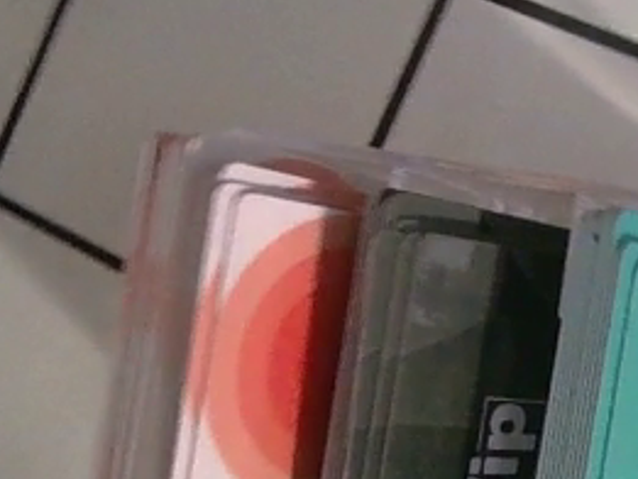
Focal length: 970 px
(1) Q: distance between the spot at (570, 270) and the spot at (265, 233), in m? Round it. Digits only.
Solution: 0.05
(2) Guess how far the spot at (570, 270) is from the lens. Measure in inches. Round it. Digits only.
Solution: 6
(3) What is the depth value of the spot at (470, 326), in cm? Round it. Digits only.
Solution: 17
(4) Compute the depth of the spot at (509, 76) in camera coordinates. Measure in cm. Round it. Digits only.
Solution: 22
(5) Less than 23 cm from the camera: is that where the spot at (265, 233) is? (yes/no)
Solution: Yes.
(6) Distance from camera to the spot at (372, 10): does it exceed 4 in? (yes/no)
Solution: Yes.
